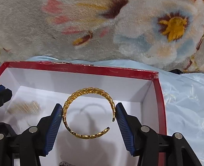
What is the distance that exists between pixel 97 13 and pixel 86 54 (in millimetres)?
113

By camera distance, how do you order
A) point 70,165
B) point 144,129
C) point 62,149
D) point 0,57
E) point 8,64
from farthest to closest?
point 0,57, point 8,64, point 62,149, point 70,165, point 144,129

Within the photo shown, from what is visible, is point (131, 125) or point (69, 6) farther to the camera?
point (69, 6)

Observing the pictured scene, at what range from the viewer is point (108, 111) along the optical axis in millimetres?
230

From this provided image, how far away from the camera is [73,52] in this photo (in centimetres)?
28.4

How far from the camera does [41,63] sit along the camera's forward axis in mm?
198

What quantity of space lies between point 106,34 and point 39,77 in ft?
0.552

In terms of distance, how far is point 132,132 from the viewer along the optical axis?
0.246 feet

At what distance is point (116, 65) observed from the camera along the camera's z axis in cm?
28.1

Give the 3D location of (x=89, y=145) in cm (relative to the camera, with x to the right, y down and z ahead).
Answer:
(-1.8, 10.9, 18.7)

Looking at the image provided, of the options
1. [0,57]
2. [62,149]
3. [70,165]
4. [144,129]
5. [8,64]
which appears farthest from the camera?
[0,57]

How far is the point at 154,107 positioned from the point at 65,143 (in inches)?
6.34

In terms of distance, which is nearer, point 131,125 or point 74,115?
point 131,125

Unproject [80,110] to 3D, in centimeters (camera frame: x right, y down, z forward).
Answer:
(-4.2, 5.5, 23.3)

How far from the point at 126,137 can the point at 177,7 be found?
0.220 metres

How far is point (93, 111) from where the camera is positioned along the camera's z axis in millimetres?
230

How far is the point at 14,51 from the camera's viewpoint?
0.940 feet

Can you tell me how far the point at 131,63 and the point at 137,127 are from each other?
21.9cm

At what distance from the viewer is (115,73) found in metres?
0.186

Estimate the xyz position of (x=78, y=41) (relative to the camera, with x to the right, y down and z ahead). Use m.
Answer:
(-0.053, -0.093, 0.256)

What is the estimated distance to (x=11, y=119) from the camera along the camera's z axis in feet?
0.694

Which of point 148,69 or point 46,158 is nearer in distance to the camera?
point 46,158

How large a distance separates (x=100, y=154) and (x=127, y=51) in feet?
0.731
